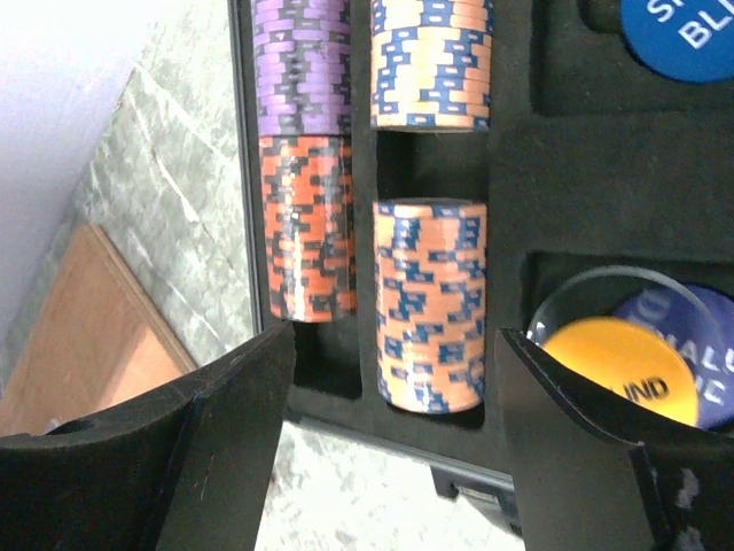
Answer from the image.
- quick check: the orange-black roll at (310,224) or the blue button at (719,35) closer to cam? Return JSON.
- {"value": "blue button"}
- Work out how far the spot at pixel (684,32) is from the orange-blue chip roll at (428,303). In mm, please. Return JSON.
- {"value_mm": 107}
- which of the orange-blue chip roll at (428,303) and the spot at pixel (146,515) does the camera see from farther away
Return JSON.
- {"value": "orange-blue chip roll at (428,303)"}
